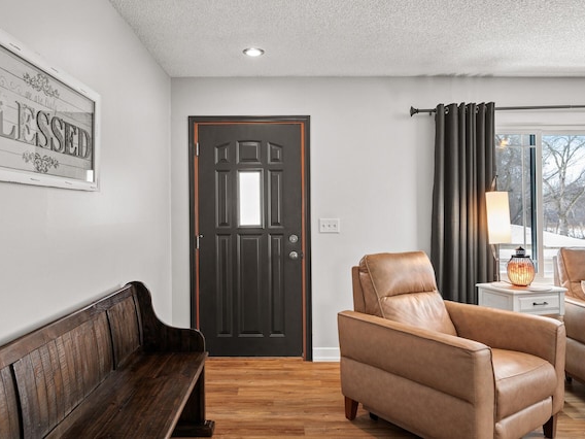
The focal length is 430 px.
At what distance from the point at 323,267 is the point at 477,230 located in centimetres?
131

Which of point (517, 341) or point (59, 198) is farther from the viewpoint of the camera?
point (517, 341)

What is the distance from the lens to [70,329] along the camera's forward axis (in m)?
1.74

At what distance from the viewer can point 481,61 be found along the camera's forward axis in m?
3.38

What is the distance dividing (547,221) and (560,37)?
63.8 inches

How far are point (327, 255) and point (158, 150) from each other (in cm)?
163

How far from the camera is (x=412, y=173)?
3745 mm

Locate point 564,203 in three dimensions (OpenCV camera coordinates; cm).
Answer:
(243, -14, 386)

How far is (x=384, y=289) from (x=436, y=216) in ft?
4.19

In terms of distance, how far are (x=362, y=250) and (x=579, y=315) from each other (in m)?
1.60

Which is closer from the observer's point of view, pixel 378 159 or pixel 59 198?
pixel 59 198

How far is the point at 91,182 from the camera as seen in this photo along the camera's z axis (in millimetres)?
2092

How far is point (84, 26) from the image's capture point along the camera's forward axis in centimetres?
208

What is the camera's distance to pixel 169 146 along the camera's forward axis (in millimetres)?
3658

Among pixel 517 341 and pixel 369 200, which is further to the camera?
pixel 369 200

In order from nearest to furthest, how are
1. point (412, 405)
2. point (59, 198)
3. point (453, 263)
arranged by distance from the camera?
point (59, 198)
point (412, 405)
point (453, 263)

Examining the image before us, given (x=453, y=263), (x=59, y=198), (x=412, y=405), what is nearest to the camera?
(x=59, y=198)

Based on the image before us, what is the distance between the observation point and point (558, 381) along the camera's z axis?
229 centimetres

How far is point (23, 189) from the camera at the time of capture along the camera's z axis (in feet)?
5.13

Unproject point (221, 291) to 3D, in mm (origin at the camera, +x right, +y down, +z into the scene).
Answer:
(-606, 615, 3688)

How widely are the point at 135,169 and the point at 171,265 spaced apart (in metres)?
1.14

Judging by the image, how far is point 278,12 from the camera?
2.55 m

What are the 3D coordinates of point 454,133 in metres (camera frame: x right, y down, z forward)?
(1.34, -0.71, 3.56)
